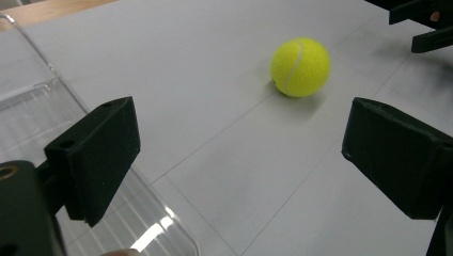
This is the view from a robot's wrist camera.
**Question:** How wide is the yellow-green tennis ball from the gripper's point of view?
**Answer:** Close to 0.062 m.

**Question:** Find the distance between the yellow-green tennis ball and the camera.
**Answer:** The yellow-green tennis ball sits about 0.240 m away.

